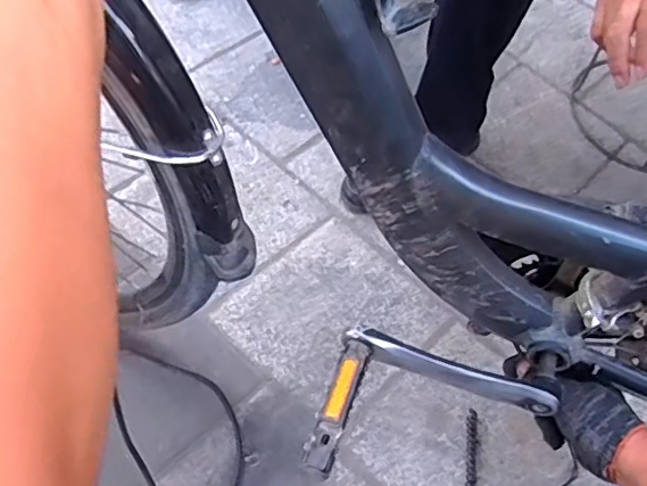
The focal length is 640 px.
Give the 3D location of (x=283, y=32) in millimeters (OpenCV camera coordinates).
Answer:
(-22, -132, 415)

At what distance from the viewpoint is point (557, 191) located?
3.335 ft

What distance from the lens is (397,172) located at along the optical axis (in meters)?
0.467

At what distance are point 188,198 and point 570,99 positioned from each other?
0.826 m

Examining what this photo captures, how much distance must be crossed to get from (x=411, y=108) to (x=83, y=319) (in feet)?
0.884

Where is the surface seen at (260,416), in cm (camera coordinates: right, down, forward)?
(-7.3, 21.8, 81.9)

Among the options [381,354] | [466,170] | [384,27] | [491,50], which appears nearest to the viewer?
[384,27]

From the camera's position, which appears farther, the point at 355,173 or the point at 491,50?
the point at 491,50

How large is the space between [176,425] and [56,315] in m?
0.611

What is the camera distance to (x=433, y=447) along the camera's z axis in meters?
0.799

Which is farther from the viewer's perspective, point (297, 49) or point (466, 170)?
point (466, 170)

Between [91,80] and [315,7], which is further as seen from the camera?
[315,7]

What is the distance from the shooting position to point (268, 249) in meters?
0.957

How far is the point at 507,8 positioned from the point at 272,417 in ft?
1.883

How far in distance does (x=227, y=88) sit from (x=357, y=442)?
0.632m

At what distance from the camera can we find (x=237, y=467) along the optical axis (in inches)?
30.97

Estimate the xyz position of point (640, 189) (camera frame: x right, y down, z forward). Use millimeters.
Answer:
(524, -89, 980)

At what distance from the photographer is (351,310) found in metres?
0.906

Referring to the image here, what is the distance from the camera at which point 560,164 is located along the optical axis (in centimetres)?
104.2

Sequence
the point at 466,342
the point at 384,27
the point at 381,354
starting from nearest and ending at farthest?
1. the point at 384,27
2. the point at 381,354
3. the point at 466,342

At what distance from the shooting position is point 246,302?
0.911m

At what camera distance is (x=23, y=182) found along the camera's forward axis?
0.848 feet

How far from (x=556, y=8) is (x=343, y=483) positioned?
3.270 feet
